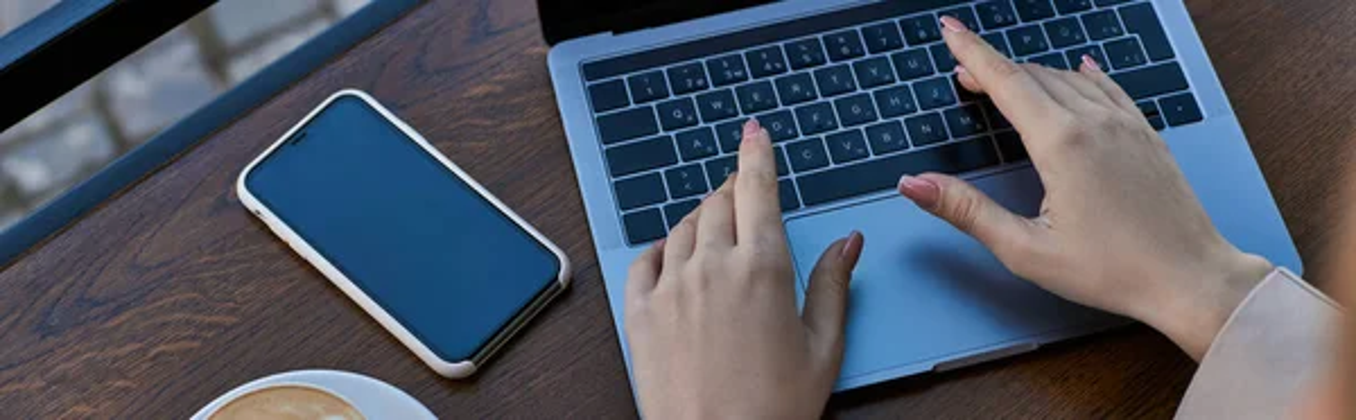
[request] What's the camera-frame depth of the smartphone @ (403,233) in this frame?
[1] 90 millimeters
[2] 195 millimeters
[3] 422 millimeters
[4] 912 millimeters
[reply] [4]
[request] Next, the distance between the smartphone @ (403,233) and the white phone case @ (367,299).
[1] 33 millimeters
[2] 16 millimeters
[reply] [1]
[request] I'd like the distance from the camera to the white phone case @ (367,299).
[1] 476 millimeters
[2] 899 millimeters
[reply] [2]
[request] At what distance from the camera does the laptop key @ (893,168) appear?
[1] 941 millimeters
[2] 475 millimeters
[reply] [1]
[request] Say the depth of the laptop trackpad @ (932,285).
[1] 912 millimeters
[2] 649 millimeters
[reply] [1]
